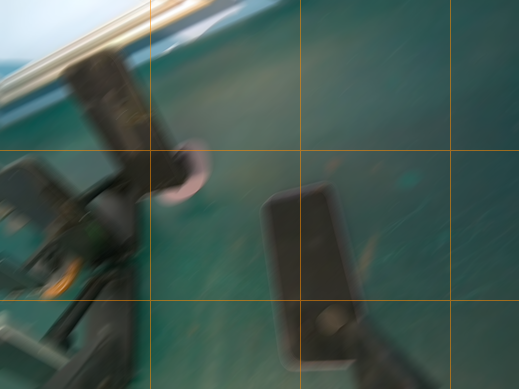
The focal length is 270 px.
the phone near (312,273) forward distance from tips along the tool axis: 5.0 in
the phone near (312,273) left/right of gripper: Right
